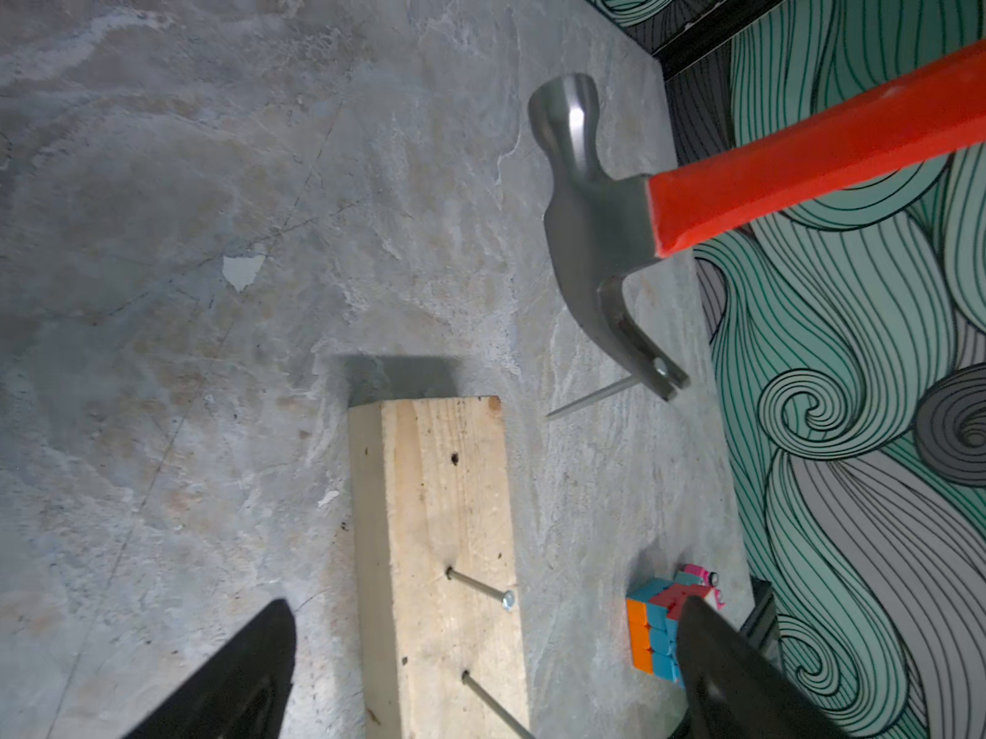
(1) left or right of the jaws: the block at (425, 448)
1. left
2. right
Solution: 1. left
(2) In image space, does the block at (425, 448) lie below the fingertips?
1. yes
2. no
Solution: 2. no
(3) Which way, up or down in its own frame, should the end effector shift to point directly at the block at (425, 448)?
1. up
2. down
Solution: 2. down
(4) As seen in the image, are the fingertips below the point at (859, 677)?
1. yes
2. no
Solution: 2. no
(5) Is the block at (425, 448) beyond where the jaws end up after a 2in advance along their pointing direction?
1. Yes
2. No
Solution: 1. Yes
